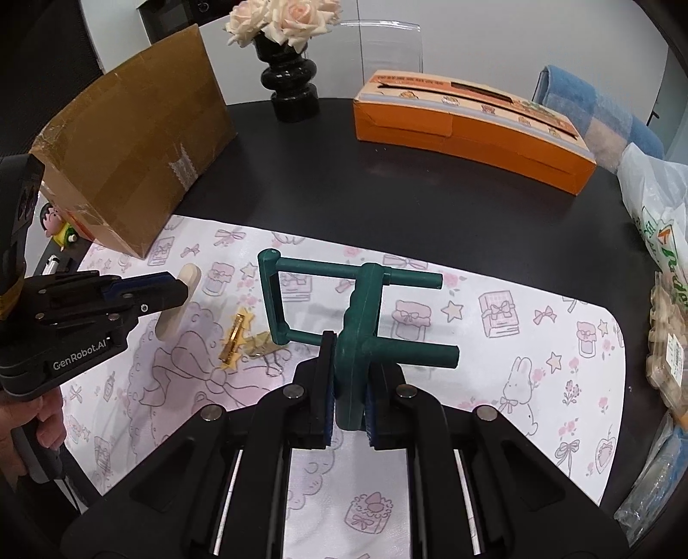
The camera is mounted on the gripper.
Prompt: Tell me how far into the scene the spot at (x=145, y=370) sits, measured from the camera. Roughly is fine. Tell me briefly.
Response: 8 in from the camera.

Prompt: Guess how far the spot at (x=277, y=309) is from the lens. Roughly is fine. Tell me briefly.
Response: It's about 6 in away.

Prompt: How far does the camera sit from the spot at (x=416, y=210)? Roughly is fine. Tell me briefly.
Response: Close to 10 in.

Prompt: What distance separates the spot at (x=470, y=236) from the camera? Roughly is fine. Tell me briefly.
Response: The depth is 9 in.

